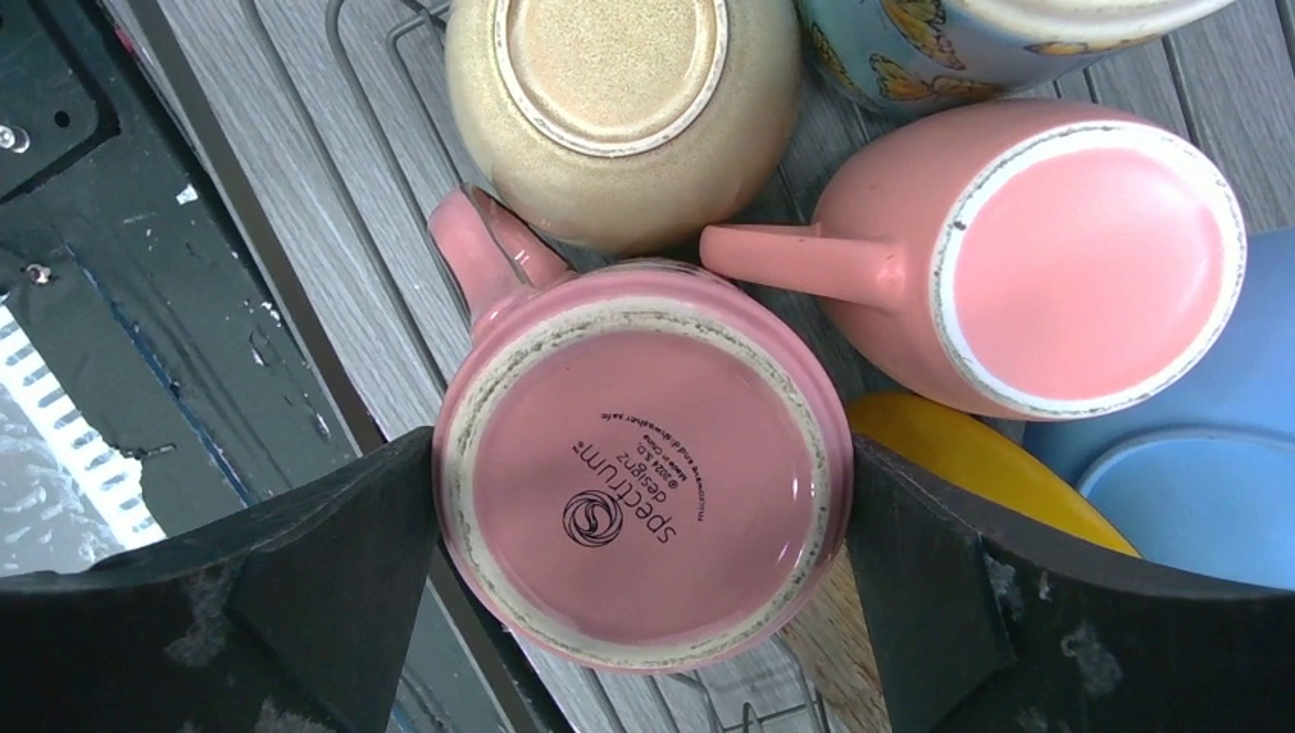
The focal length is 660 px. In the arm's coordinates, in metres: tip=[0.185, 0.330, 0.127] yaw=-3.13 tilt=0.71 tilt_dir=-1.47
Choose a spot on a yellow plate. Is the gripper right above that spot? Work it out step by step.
Yellow plate: pixel (936, 435)
Where the gripper would land: (637, 443)
Error right in the picture ≈ 0.077 m
Error up in the picture ≈ -0.005 m
Picture right, in the arm's axes = (cos(yaw), sin(yaw)) = (cos(-3.13), sin(-3.13)) = (-1.000, -0.012)
Picture up, in the arm's axes = (-sin(yaw), cos(yaw)) = (0.012, -1.000)
Move = error right × picture right + error up × picture up = 0.077 × (-1.000, -0.012) + (-0.005) × (0.012, -1.000) = (-0.077, 0.004) m
New position = tip + move = (0.185, 0.330) + (-0.077, 0.004) = (0.108, 0.334) m
Distance to move = √((-0.077)² + 0.004²) = 0.077 m
Lined up (within 0.02 m)? 0.077 ≥ 0.02, so no
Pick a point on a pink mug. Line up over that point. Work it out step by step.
Pink mug: pixel (1017, 252)
Where the gripper would land: (637, 443)
Error right in the picture ≈ 0.075 m
Error up in the picture ≈ 0.043 m
Picture right, in the arm's axes = (cos(yaw), sin(yaw)) = (cos(-3.13), sin(-3.13)) = (-1.000, -0.012)
Picture up, in the arm's axes = (-sin(yaw), cos(yaw)) = (0.012, -1.000)
Move = error right × picture right + error up × picture up = 0.075 × (-1.000, -0.012) + 0.043 × (0.012, -1.000) = (-0.074, -0.044) m
New position = tip + move = (0.185, 0.330) + (-0.074, -0.044) = (0.111, 0.286) m
Distance to move = √((-0.074)² + (-0.044)²) = 0.086 m
Lined up before the move (within 0.02 m)? 0.086 ≥ 0.02, so no
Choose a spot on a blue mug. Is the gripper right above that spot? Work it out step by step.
Blue mug: pixel (1179, 464)
Where the gripper would land: (637, 443)
Error right in the picture ≈ 0.133 m
Error up in the picture ≈ -0.008 m
Picture right, in the arm's axes = (cos(yaw), sin(yaw)) = (cos(-3.13), sin(-3.13)) = (-1.000, -0.012)
Picture up, in the arm's axes = (-sin(yaw), cos(yaw)) = (0.012, -1.000)
Move = error right × picture right + error up × picture up = 0.133 × (-1.000, -0.012) + (-0.008) × (0.012, -1.000) = (-0.133, 0.006) m
New position = tip + move = (0.185, 0.330) + (-0.133, 0.006) = (0.052, 0.336) m
Distance to move = √((-0.133)² + 0.006²) = 0.133 m
Lined up (within 0.02 m)? 0.133 ≥ 0.02, so no
